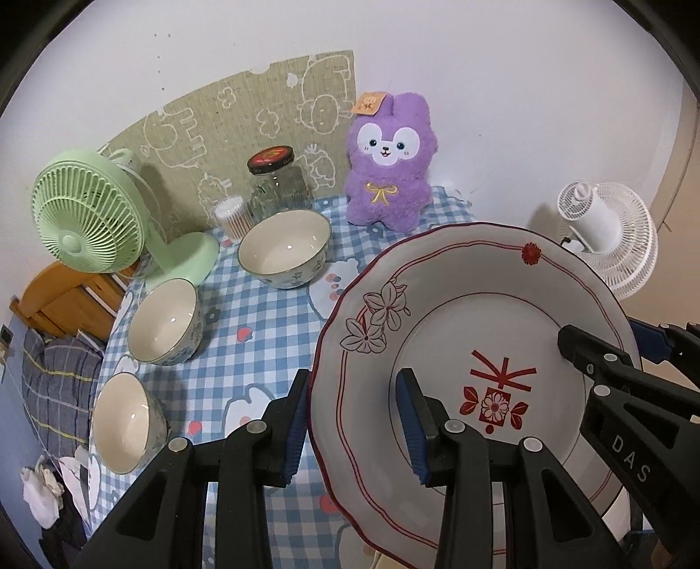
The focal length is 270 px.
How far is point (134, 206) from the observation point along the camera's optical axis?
0.226 metres

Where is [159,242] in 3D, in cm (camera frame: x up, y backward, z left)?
(10.9, -36.6, 33.4)

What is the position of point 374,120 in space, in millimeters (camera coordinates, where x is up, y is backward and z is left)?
(267, -320, -31)

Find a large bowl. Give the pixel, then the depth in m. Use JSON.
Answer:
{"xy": [285, 249], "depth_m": 0.373}

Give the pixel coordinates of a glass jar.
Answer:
(280, 184)

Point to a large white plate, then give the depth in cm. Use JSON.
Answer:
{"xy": [477, 306], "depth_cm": 13.8}

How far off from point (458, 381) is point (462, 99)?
1.526 ft

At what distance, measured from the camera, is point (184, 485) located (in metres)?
0.049

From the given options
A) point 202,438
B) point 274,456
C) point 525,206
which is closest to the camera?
point 274,456

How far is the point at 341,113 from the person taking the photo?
35.1 centimetres

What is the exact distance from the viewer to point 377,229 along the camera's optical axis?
0.413m

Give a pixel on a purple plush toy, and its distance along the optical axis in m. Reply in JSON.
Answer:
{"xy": [387, 170], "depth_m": 0.342}

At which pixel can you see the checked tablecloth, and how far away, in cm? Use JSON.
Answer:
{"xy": [263, 332], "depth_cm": 33.3}

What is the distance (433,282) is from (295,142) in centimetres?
38.4

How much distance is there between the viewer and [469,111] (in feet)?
1.156

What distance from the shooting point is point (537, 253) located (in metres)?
0.125

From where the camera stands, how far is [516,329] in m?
0.130

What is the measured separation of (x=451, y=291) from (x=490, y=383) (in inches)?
2.10

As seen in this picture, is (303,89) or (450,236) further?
(303,89)

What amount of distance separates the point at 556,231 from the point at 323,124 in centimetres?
70.1

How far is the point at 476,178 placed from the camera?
47.3 cm

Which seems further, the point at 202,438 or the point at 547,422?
the point at 202,438

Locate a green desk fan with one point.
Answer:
(88, 214)
